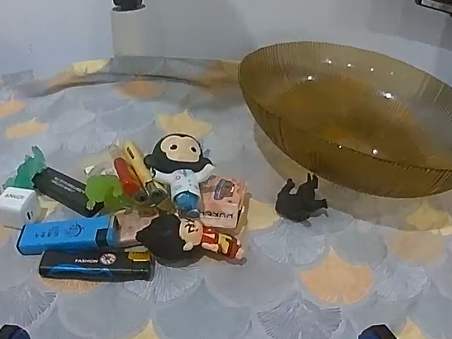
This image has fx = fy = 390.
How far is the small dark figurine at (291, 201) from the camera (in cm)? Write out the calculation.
True span ≈ 3.7 cm
Opposite edges: (274, 208), (317, 192)
Span in pixels = √((317 - 274)² + (208 - 192)²) = 46 px
Distance = focal length · true span / span in pixels = 390 · 3.7 / 46 = 31.4 cm
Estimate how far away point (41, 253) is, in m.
0.29
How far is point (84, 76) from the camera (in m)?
0.46
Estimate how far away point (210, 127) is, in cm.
40.4
